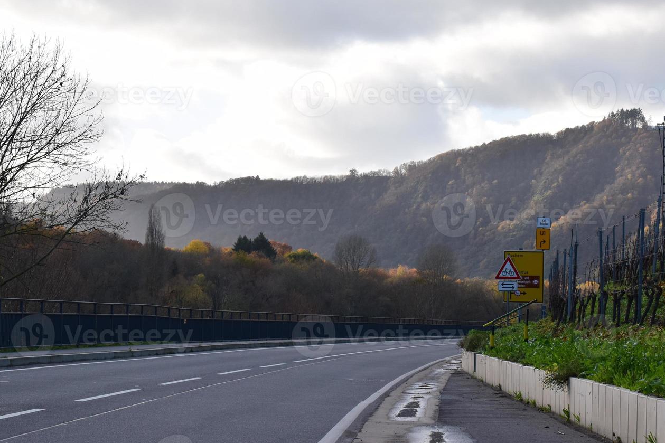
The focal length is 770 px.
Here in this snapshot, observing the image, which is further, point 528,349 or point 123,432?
point 528,349

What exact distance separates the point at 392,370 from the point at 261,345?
47.9ft

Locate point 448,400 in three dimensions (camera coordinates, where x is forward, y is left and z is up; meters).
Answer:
(13.69, -2.07, -3.19)

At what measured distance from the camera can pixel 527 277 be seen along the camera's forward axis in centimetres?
3813

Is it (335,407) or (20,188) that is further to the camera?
(20,188)

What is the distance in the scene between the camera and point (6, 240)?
28.3 m

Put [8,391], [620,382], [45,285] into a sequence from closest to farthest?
[620,382] → [8,391] → [45,285]

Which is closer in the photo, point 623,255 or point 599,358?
point 599,358

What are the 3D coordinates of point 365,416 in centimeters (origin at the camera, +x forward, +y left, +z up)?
(1087, -46, -276)

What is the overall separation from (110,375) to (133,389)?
3.22 metres

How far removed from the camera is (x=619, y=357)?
30.7ft

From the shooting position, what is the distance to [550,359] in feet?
38.8

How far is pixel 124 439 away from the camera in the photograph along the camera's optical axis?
803 cm

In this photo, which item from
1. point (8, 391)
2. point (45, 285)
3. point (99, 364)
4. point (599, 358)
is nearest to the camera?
point (599, 358)

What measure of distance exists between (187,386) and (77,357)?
758 cm

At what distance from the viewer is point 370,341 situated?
51.0 metres

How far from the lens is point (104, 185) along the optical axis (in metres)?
27.8

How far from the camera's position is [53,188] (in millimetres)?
28289

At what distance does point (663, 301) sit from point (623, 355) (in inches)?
429

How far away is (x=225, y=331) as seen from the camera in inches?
1402

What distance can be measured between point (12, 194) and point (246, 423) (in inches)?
827

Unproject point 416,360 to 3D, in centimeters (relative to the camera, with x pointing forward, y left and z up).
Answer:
(2910, -318, -527)

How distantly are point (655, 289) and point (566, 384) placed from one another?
28.7 ft
